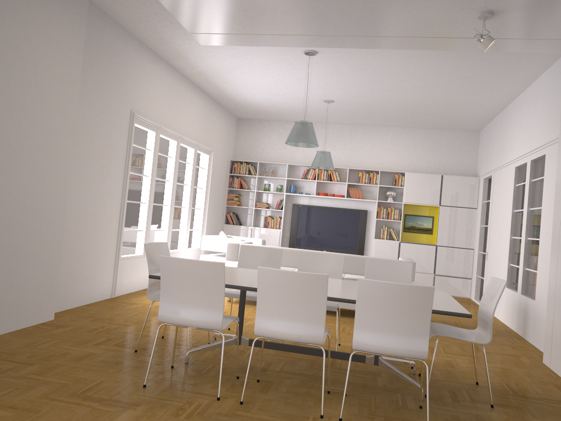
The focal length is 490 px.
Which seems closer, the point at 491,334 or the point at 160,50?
the point at 491,334

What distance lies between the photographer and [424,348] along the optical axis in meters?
3.06

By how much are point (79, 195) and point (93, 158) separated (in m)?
0.49

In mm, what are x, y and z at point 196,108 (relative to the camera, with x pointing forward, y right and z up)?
(8834, -1520, 1663)

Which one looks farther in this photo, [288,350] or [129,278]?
[129,278]

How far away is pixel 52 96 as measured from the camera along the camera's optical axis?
471 cm

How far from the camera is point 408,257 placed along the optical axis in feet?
33.2

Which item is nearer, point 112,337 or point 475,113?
point 112,337

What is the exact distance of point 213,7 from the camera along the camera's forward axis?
494 cm

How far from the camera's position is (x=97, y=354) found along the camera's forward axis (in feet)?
13.1

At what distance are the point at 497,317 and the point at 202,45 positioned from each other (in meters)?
6.10

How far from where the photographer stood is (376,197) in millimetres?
10614

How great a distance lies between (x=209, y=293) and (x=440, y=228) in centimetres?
770

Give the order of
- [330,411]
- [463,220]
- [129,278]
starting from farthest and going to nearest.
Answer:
[463,220] > [129,278] > [330,411]

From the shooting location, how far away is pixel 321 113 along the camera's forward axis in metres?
10.1

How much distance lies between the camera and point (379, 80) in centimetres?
745

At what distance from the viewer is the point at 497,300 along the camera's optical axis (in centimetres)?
367

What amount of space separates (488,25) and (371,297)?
3.21m

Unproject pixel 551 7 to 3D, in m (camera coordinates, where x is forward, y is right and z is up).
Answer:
(4.27, 2.38, 1.70)

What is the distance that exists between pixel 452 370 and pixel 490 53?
12.4ft

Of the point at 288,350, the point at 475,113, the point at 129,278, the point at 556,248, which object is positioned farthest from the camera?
the point at 475,113

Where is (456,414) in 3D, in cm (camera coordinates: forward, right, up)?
(342, 124, -151)

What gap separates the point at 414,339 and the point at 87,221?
4199 mm
